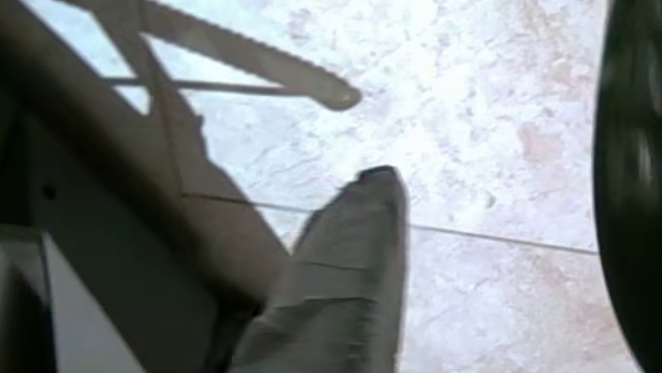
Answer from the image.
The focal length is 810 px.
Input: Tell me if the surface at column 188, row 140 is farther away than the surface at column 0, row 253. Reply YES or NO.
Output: YES.
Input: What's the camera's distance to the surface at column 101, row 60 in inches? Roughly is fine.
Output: 20
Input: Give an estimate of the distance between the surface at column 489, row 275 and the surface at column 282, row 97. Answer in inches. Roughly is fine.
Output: 8
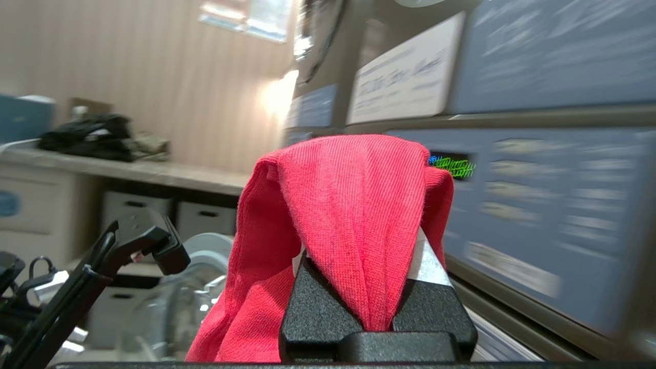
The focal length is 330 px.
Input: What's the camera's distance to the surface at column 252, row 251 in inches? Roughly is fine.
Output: 5
